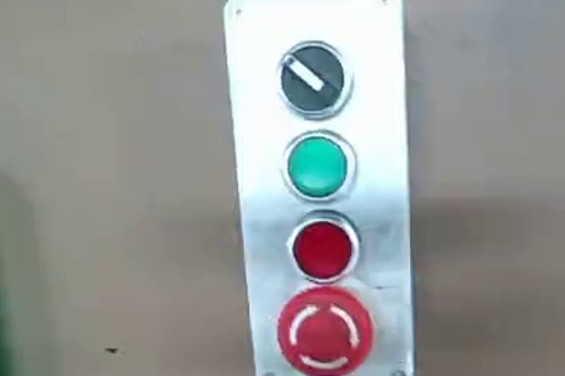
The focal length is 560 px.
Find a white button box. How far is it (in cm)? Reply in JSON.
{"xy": [320, 180], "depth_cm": 21.8}
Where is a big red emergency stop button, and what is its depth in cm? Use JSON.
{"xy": [324, 333], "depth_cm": 22.0}
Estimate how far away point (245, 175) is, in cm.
22.8
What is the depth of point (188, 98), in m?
0.292
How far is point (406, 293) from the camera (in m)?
0.235
